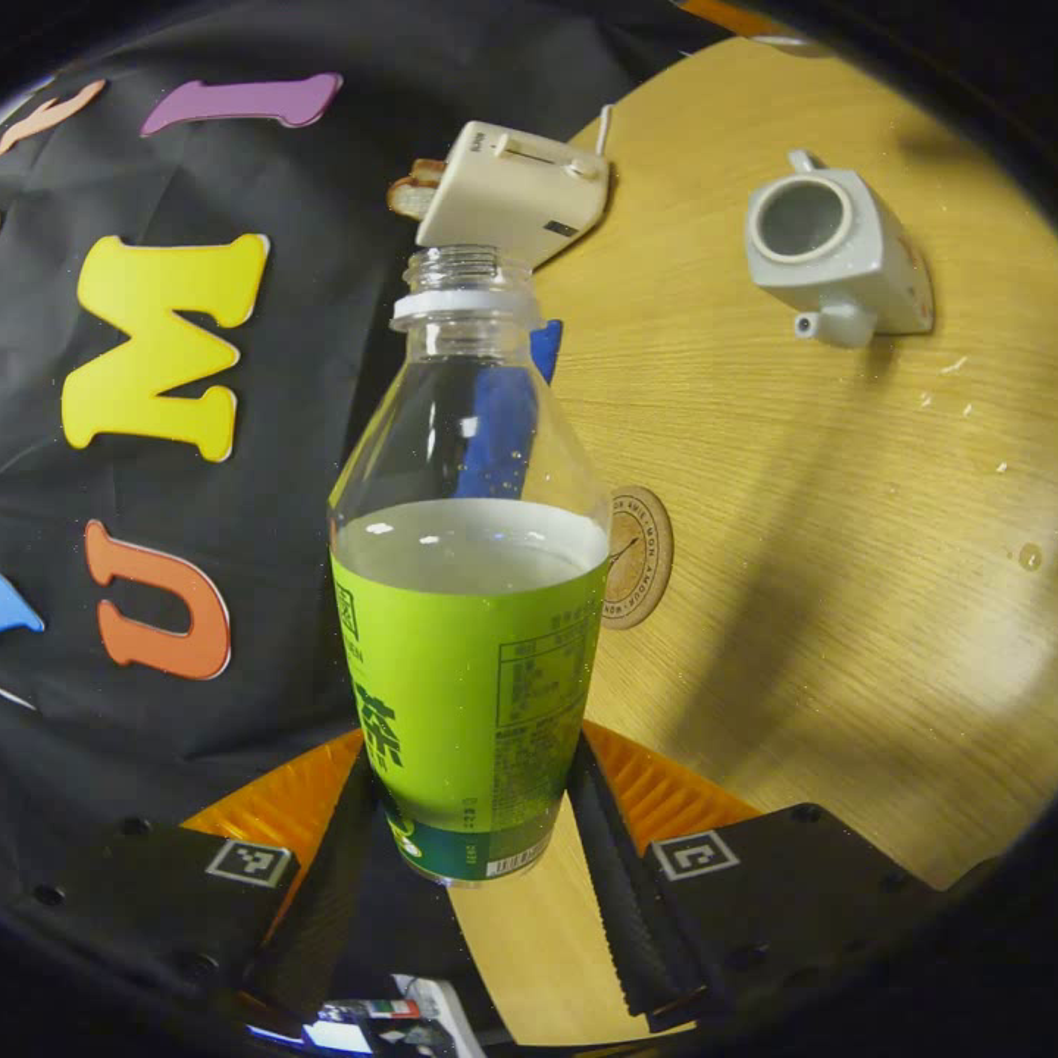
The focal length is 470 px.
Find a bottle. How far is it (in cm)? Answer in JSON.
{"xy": [469, 501], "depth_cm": 8.1}
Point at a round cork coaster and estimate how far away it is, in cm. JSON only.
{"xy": [638, 516], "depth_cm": 26.9}
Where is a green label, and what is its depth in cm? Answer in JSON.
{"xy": [469, 663], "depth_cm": 8.2}
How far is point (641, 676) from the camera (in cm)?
24.6
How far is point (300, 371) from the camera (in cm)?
51.5
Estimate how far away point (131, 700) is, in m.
0.655
